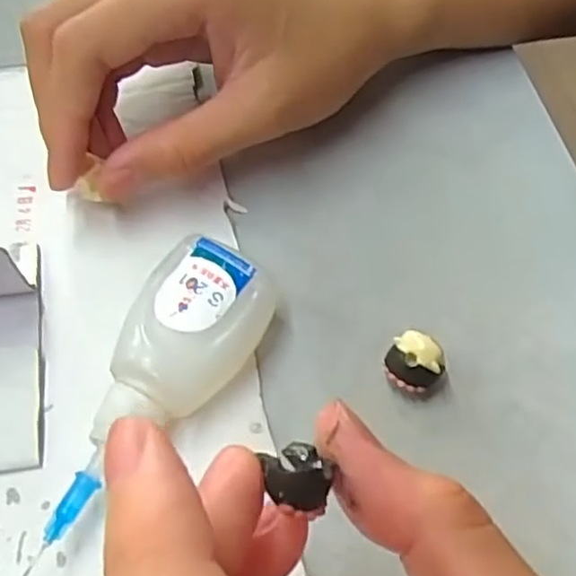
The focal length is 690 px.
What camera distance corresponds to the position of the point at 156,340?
0.18m

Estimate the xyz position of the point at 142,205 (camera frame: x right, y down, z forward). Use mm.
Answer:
(-50, -28, 237)

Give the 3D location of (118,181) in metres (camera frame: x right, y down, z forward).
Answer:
(-0.054, -0.034, 0.218)

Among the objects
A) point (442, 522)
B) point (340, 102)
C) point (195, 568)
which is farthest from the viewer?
point (340, 102)

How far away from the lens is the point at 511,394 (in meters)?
0.21

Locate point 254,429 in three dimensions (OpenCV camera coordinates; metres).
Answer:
(-0.010, 0.040, 0.197)

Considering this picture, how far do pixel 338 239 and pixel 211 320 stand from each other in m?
0.07

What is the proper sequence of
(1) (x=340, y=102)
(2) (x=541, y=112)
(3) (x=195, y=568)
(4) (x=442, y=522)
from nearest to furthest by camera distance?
1. (3) (x=195, y=568)
2. (4) (x=442, y=522)
3. (1) (x=340, y=102)
4. (2) (x=541, y=112)

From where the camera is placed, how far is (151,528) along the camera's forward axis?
0.266ft

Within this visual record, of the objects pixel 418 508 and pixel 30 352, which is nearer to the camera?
pixel 418 508

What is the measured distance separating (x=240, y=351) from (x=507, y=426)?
0.08 metres

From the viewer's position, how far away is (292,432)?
19.9 centimetres

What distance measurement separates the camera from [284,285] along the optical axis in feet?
0.74

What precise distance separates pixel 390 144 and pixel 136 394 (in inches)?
5.65

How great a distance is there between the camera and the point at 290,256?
0.23m

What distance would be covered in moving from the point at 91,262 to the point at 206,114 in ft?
0.20

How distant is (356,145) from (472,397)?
108 mm

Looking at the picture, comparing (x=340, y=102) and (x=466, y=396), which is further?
(x=340, y=102)

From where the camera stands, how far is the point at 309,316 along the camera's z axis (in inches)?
8.71

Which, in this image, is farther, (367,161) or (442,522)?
(367,161)

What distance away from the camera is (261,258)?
23.3 cm

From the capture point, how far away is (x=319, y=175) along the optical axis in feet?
0.84

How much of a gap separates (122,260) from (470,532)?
14.8 centimetres
